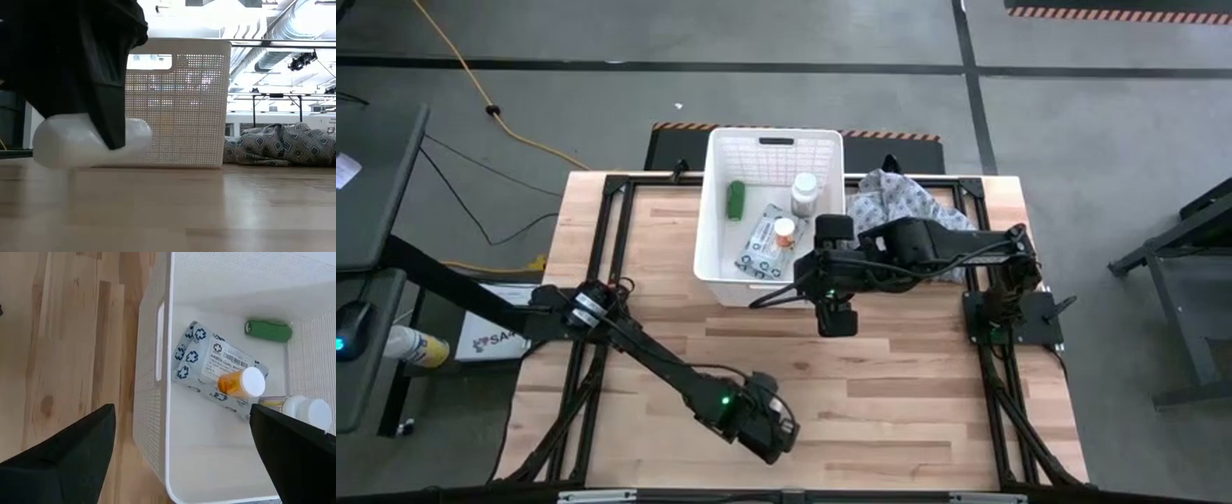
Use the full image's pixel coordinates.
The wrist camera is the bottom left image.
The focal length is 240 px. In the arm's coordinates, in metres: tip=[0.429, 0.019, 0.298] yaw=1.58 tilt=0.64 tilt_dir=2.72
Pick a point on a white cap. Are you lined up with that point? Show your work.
White cap: pixel (242, 381)
Where the gripper would land, going straight down: (116, 419)
Error right in the image ≈ 0.169 m
Error up in the image ≈ 0.054 m
Image right, in the arm's axes = (cos(yaw), sin(yaw)) = (cos(1.58), sin(1.58)) = (-0.009, 1.000)
Image up, in the arm's axes = (-sin(yaw), cos(yaw)) = (-1.000, -0.009)
Move = error right * image right + error up * image up = 0.169 * (-0.009, 1.000) + 0.054 * (-1.000, -0.009) = (-0.056, 0.169) m
Target = tip + move = (0.429, 0.019) + (-0.056, 0.169) = (0.373, 0.188) m
Distance to move = sqrt((-0.056)^2 + 0.169^2) = 0.178 m
Lined up (within 0.02 m)? 0.178 >= 0.02, so no
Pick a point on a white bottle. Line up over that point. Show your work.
White bottle: pixel (307, 412)
Where the gripper would land, going straight down: (116, 419)
Error right in the image ≈ 0.275 m
Error up in the image ≈ 0.011 m
Image right, in the arm's axes = (cos(yaw), sin(yaw)) = (cos(1.58), sin(1.58)) = (-0.009, 1.000)
Image up, in the arm's axes = (-sin(yaw), cos(yaw)) = (-1.000, -0.009)
Move = error right * image right + error up * image up = 0.275 * (-0.009, 1.000) + 0.011 * (-1.000, -0.009) = (-0.013, 0.275) m
Target = tip + move = (0.429, 0.019) + (-0.013, 0.275) = (0.416, 0.294) m
Distance to move = sqrt((-0.013)^2 + 0.275^2) = 0.275 m
Lined up before moving (within 0.02 m)? 0.275 >= 0.02, so no
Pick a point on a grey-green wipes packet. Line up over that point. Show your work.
Grey-green wipes packet: pixel (208, 361)
Where the gripper would land, going straight down: (116, 419)
Error right in the image ≈ 0.147 m
Error up in the image ≈ 0.101 m
Image right, in the arm's axes = (cos(yaw), sin(yaw)) = (cos(1.58), sin(1.58)) = (-0.009, 1.000)
Image up, in the arm's axes = (-sin(yaw), cos(yaw)) = (-1.000, -0.009)
Move = error right * image right + error up * image up = 0.147 * (-0.009, 1.000) + 0.101 * (-1.000, -0.009) = (-0.102, 0.146) m
Target = tip + move = (0.429, 0.019) + (-0.102, 0.146) = (0.327, 0.165) m
Distance to move = sqrt((-0.102)^2 + 0.146^2) = 0.178 m
Lined up before moving (within 0.02 m)? 0.178 >= 0.02, so no
